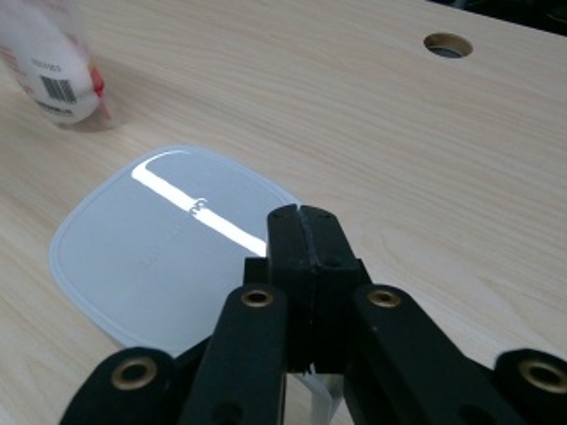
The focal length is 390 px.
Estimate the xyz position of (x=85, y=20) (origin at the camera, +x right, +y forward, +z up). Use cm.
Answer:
(-23.0, 43.5, 22.4)

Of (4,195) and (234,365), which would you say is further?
(4,195)

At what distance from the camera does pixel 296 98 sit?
1.163 feet

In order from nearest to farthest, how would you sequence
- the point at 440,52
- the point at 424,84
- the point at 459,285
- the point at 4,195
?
the point at 459,285 → the point at 4,195 → the point at 424,84 → the point at 440,52

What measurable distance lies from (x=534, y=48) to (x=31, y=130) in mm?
501

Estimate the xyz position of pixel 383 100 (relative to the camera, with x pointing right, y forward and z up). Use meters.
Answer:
(0.091, 0.356, 0.103)

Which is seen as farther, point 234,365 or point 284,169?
point 284,169

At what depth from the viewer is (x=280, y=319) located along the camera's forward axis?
6.6 centimetres

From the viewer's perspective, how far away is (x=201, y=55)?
0.394 meters

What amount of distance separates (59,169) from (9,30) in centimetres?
10.1

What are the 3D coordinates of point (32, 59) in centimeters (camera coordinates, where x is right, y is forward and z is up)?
(-18.1, 26.7, 11.1)

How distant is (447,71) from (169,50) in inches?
11.15

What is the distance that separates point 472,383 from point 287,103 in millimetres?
322

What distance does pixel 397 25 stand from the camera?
436 millimetres

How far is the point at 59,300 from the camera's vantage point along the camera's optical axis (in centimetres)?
23.3

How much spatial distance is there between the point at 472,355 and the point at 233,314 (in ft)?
0.668

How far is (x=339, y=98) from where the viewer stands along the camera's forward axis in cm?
35.6

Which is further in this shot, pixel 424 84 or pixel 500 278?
pixel 424 84

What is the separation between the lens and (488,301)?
24.1 centimetres

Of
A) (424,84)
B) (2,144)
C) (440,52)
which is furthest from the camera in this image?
(440,52)

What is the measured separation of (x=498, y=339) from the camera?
0.746ft

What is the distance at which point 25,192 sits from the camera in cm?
28.2

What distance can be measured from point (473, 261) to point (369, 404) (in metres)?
0.217
